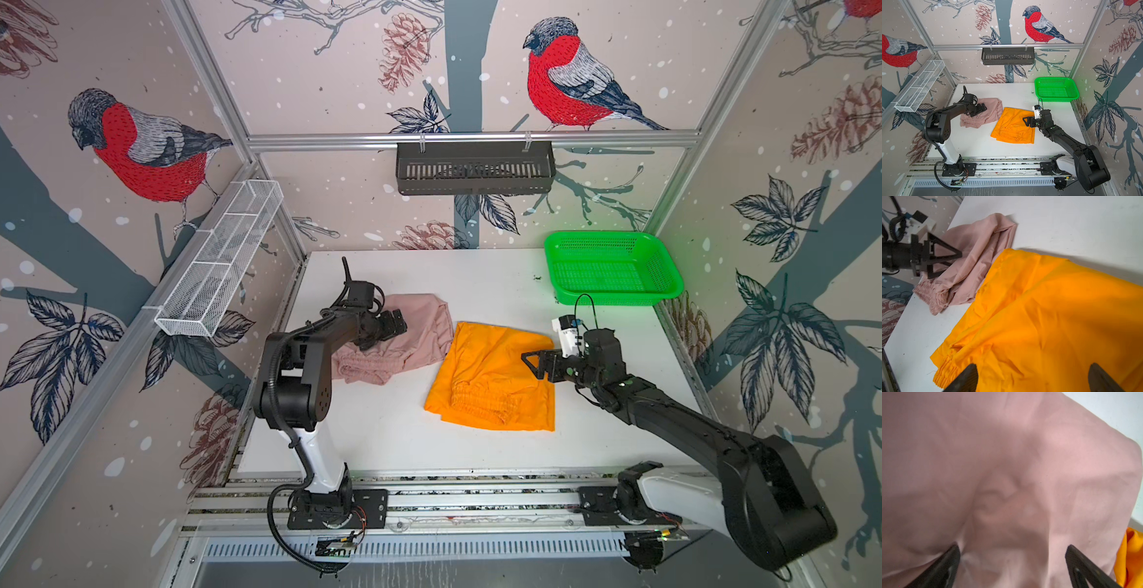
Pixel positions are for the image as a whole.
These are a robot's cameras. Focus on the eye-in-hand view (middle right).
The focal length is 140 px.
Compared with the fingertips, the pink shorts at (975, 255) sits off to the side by 13 cm to the left.
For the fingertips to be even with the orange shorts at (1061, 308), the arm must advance 7 cm.
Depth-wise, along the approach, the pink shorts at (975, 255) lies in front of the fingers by 27 cm.
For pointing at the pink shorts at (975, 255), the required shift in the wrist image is up.
